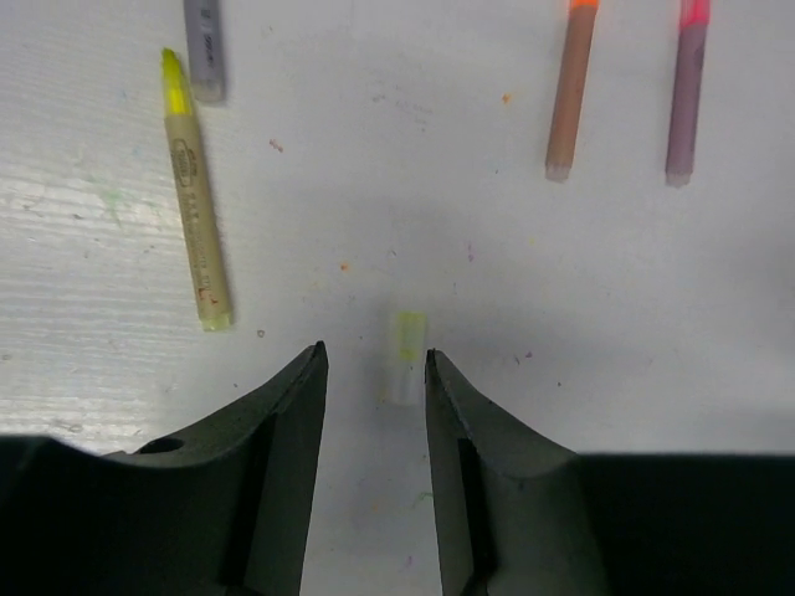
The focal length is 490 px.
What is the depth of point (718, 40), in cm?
25.8
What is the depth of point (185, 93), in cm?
18.2
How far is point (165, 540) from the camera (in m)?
0.053
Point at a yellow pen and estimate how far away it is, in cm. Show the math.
Position in the image: (186, 148)
Endpoints: (168, 48), (218, 329)
Size in pixels = √((218 − 168)² + (329 − 48)²) = 285 px
Actual size ≈ 10.6 cm
Distance = focal length × actual size / size in pixels = 490 × 10.6 / 285 = 18.2 cm
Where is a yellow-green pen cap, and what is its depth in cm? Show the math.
Position in the image: (175, 83)
Endpoints: (174, 53), (179, 115)
Size in pixels = √((179 − 174)² + (115 − 53)²) = 62 px
Actual size ≈ 2.3 cm
Distance = focal length × actual size / size in pixels = 490 × 2.3 / 62 = 18.2 cm
